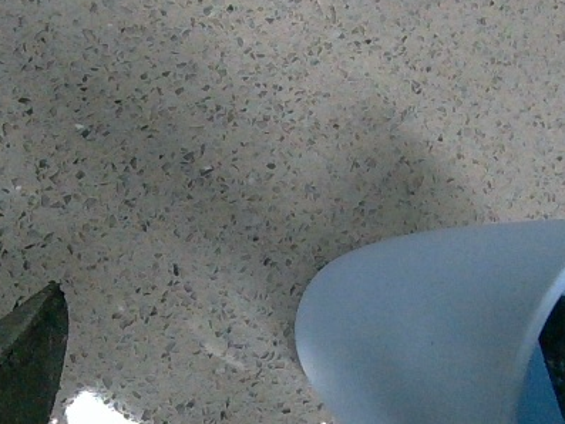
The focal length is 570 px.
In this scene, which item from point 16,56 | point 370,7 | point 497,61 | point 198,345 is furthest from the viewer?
point 497,61

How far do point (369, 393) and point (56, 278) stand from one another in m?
0.091

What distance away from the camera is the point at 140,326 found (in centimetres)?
16.7

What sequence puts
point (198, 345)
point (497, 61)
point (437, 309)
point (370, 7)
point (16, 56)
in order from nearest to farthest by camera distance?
1. point (437, 309)
2. point (16, 56)
3. point (198, 345)
4. point (370, 7)
5. point (497, 61)

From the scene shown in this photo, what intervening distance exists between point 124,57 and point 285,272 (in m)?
0.084

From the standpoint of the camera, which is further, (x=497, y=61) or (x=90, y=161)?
(x=497, y=61)

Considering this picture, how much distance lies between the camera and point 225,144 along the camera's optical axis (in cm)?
17.9

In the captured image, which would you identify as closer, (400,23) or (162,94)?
(162,94)

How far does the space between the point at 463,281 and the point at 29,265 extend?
4.49 inches

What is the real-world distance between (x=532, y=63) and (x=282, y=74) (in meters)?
0.114

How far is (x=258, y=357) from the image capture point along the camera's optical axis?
0.183m

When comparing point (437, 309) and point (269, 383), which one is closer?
point (437, 309)

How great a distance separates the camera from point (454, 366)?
4.01 inches

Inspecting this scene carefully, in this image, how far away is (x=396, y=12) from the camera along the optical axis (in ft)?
0.682

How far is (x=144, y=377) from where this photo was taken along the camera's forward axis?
16.8 centimetres

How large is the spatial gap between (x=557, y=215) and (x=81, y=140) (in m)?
0.189

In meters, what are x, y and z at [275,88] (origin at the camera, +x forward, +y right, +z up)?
(0.187, -0.003, 0.040)

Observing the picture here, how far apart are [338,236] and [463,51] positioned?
9.0cm

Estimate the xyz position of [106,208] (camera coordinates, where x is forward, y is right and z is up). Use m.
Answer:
(0.164, -0.052, 0.001)

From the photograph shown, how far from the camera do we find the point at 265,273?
184 mm

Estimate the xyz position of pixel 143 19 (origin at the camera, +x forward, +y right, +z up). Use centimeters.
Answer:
(16.9, -4.2, 5.8)

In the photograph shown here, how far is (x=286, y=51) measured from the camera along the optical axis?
189mm

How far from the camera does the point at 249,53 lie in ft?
0.601
